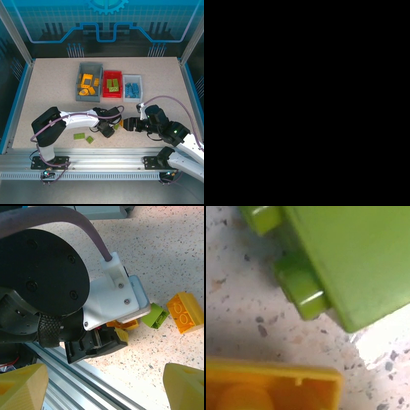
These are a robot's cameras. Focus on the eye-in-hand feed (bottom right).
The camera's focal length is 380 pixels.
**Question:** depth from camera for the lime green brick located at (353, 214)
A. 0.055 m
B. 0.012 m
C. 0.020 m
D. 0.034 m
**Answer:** A. 0.055 m

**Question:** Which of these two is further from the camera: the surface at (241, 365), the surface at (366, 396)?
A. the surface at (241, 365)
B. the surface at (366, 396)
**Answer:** B. the surface at (366, 396)

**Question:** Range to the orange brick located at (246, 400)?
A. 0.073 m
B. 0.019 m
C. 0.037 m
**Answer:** A. 0.073 m

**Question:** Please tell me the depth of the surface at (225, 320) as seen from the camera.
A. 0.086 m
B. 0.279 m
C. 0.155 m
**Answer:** A. 0.086 m

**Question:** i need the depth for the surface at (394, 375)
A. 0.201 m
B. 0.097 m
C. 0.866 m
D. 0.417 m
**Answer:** B. 0.097 m

